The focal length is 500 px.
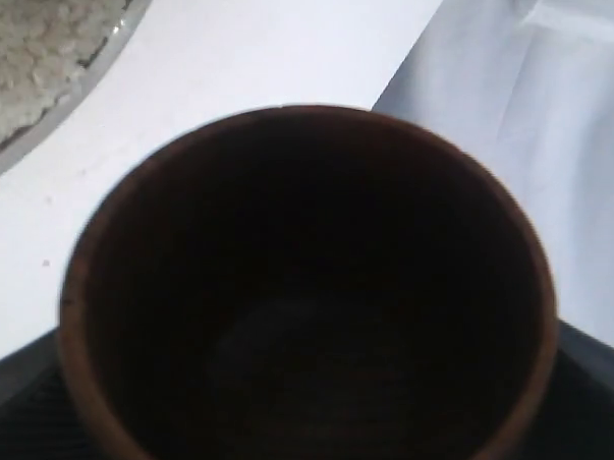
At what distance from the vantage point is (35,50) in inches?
4.73

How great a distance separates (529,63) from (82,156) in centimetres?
57.0

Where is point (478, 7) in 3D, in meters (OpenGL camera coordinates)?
(0.216, 0.281, -0.630)

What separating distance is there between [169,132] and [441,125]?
0.453 metres

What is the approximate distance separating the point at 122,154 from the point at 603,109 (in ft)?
1.878

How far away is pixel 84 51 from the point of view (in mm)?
130

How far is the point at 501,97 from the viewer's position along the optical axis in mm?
609

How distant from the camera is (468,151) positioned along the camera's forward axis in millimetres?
605

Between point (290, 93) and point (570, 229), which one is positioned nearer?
point (290, 93)

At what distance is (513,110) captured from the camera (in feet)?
1.983

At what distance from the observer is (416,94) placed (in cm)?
62.3

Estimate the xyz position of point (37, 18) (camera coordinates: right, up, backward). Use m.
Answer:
(-0.065, 0.051, -0.119)

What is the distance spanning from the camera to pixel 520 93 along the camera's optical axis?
1.988ft

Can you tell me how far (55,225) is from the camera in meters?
0.212

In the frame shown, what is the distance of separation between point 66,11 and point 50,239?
0.119m

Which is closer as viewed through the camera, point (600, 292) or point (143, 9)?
point (143, 9)

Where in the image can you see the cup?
(281, 117)

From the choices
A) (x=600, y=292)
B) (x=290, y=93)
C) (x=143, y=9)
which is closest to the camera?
(x=143, y=9)
